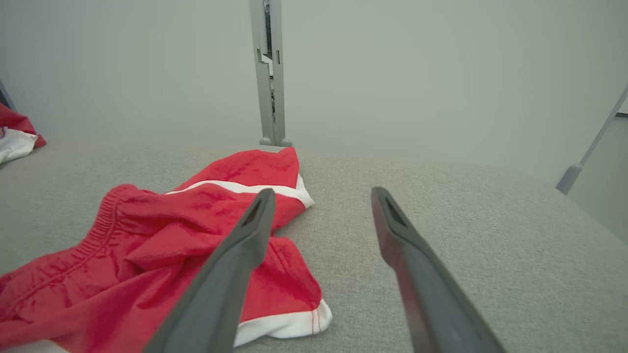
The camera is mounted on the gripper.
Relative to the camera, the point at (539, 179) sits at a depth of 39 cm.
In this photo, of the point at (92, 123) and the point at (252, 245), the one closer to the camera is the point at (252, 245).
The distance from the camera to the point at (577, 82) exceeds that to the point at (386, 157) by 18 cm.
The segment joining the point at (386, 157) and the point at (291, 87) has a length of 41 cm.
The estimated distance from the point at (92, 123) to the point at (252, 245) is 111 cm.
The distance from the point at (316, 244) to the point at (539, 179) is 41 cm.
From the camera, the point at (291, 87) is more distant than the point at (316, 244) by 46 cm.
